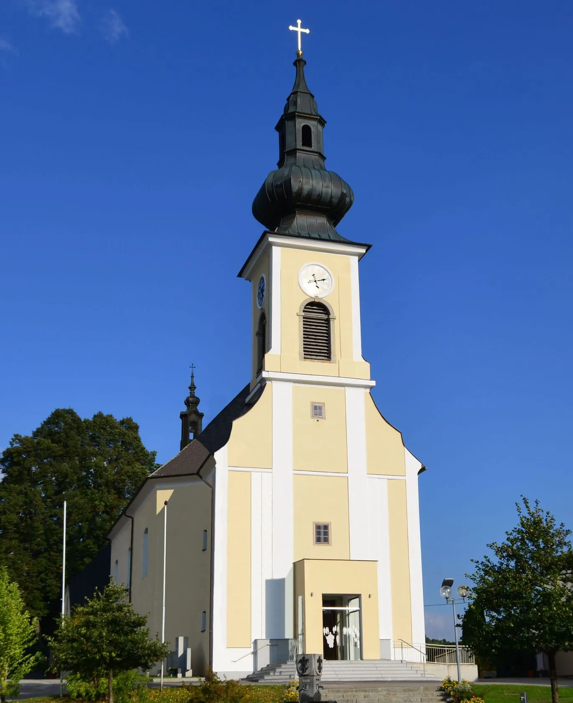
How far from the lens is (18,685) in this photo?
23.6 m

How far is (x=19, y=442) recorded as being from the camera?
52302 mm

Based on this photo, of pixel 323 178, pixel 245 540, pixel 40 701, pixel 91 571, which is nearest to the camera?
pixel 40 701

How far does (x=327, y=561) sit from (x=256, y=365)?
1013 cm

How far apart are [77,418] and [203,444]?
1725 centimetres

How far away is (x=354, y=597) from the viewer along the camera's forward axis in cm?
3078

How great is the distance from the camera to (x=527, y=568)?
19259 millimetres

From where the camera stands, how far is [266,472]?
32665 millimetres

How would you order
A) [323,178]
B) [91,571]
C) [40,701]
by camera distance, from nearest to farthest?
[40,701] → [323,178] → [91,571]

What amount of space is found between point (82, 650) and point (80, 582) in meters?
30.8

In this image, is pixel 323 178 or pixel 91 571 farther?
pixel 91 571

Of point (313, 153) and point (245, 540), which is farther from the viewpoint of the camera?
point (313, 153)

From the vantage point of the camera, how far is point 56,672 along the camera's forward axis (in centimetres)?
2145

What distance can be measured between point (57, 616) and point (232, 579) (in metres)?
22.7

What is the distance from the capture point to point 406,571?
32.8 meters

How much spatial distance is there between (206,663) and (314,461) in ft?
26.9

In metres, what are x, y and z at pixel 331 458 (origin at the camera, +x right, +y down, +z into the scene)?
(1.71, 4.06, 33.57)

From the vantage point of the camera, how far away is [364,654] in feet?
97.4

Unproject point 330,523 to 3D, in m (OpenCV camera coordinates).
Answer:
(1.65, 6.37, 32.58)

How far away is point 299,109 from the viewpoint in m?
39.7

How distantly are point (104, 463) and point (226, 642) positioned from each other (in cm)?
2569

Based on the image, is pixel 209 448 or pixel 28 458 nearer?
pixel 209 448

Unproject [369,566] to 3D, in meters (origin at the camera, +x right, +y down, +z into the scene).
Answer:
(2.91, 7.53, 30.79)
